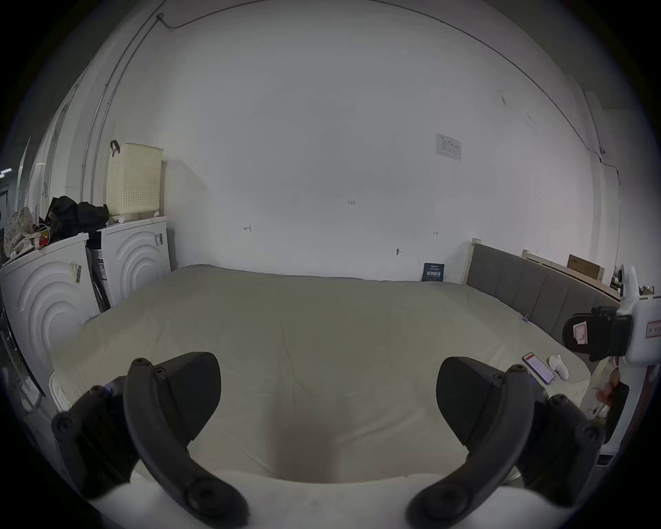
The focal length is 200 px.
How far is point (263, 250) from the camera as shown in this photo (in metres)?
1.196

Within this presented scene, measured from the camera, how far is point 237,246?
46.41 inches

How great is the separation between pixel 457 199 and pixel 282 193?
1.196 m

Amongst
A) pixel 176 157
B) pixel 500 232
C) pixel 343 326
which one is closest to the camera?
pixel 343 326

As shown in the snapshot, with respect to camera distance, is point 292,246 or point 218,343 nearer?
point 218,343

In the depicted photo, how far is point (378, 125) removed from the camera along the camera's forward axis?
1010mm

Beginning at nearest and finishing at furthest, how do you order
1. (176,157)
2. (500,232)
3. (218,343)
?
(218,343) < (176,157) < (500,232)

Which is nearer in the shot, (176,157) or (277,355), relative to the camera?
(277,355)

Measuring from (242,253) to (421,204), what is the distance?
3.986 feet

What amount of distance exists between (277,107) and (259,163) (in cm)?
39.5

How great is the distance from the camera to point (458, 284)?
1.173 metres

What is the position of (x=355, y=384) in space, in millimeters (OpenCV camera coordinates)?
(60, 291, 417)

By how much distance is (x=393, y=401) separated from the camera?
1.206 ft

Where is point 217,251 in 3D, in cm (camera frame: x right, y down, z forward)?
(-77.2, -9.3, 118.2)

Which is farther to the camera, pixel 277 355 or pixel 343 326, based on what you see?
pixel 343 326

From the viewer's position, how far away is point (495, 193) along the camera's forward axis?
1147 mm

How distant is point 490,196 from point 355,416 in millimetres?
1707

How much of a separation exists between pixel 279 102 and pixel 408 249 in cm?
130.1

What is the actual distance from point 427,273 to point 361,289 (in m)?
0.593

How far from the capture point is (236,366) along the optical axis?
0.424m

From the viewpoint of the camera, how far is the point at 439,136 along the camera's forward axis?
1.030 meters

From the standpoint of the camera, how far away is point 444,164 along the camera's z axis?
1088 mm

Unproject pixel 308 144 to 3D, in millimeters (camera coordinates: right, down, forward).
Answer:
(-135, -728, 1030)
